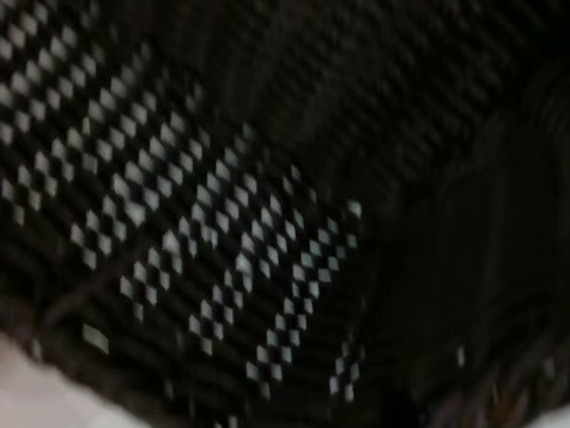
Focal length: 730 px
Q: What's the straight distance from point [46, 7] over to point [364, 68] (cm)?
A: 11.4
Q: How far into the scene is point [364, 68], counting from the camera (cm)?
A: 22.5
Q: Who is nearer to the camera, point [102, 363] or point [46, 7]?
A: point [102, 363]
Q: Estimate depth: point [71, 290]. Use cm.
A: 21.7
